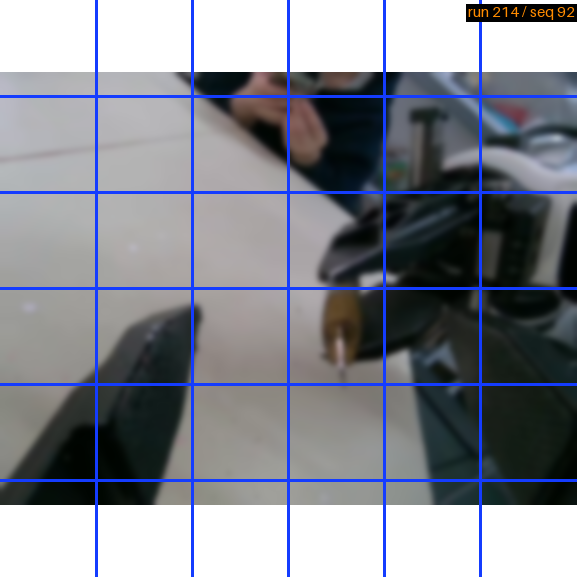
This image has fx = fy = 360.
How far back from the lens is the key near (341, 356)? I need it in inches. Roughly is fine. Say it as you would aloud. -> Four inches.
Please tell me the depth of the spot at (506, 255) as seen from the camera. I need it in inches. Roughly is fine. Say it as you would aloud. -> Five inches.
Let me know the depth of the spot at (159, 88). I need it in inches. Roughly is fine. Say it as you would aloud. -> Twenty-two inches.
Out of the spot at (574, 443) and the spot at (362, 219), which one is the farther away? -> The spot at (362, 219).
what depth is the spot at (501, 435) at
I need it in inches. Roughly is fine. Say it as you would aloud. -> Three inches.
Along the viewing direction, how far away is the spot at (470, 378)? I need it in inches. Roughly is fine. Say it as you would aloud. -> Three inches.
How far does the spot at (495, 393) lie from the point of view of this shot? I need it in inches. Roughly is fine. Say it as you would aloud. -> Three inches.
